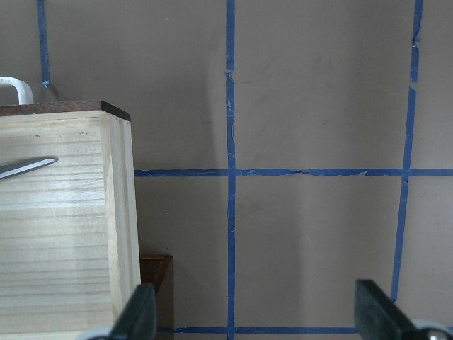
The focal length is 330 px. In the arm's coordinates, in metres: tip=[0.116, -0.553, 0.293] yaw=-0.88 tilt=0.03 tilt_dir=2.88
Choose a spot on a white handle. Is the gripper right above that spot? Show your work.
White handle: at (24, 91)
Going straight down, the gripper lands at: (242, 189)
Offset right in the image ≈ -0.208 m
Offset up in the image ≈ 0.120 m
Image right, in the arm's axes = (cos(yaw), sin(yaw)) = (cos(-0.88), sin(-0.88)) = (0.637, -0.771)
Image up, in the arm's axes = (-sin(yaw), cos(yaw)) = (0.771, 0.637)
Move = offset right * image right + offset up * image up = -0.208 * (0.637, -0.771) + 0.120 * (0.771, 0.637) = (-0.040, 0.237) m
Goal = tip + move = (0.116, -0.553) + (-0.040, 0.237) = (0.076, -0.316) m
Length of the move = sqrt((-0.040)^2 + 0.237^2) = 0.240 m
Lined up (within 0.02 m)? 0.240 >= 0.02, so no
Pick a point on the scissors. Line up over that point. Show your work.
Scissors: at (15, 169)
Going straight down, the gripper lands at: (242, 189)
Offset right in the image ≈ -0.239 m
Offset up in the image ≈ 0.044 m
Image right, in the arm's axes = (cos(yaw), sin(yaw)) = (cos(-0.88), sin(-0.88)) = (0.637, -0.771)
Image up, in the arm's axes = (-sin(yaw), cos(yaw)) = (0.771, 0.637)
Move = offset right * image right + offset up * image up = -0.239 * (0.637, -0.771) + 0.044 * (0.771, 0.637) = (-0.118, 0.212) m
Goal = tip + move = (0.116, -0.553) + (-0.118, 0.212) = (-0.002, -0.341) m
Length of the move = sqrt((-0.118)^2 + 0.212^2) = 0.243 m
Lined up before moving (within 0.02 m)? 0.243 >= 0.02, so no
